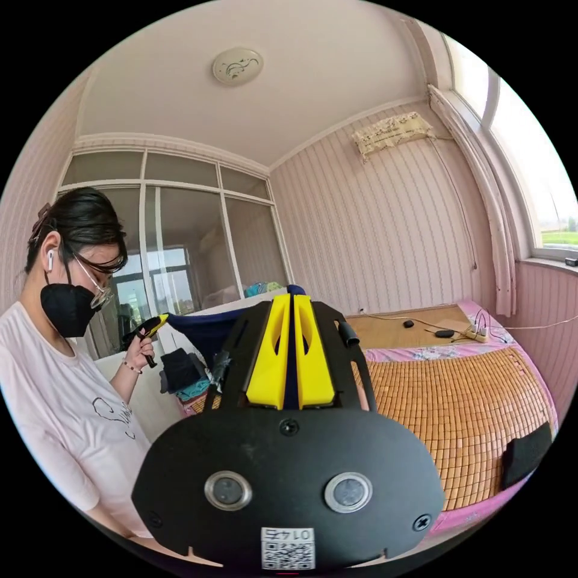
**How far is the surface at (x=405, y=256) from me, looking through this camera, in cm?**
160.3

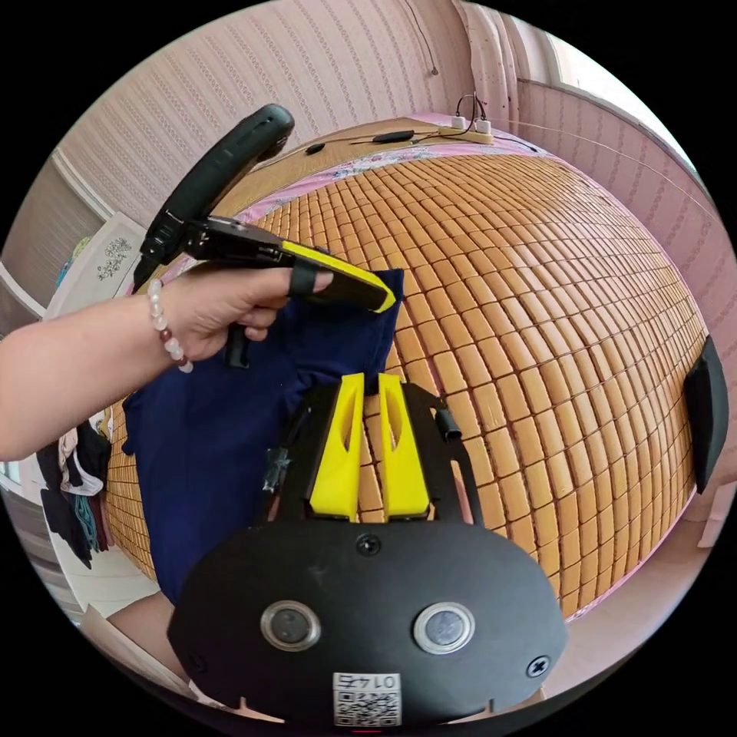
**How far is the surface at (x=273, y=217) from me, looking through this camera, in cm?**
41.0

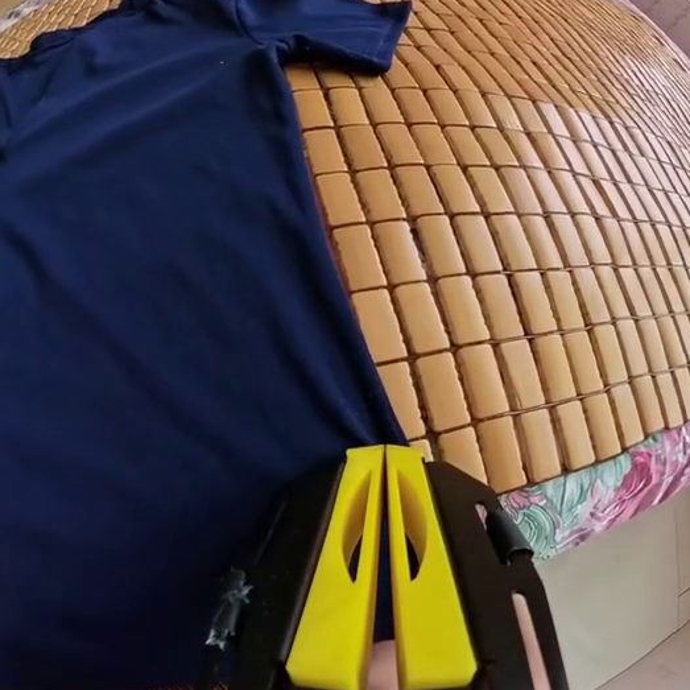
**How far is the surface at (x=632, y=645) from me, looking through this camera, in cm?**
56.2

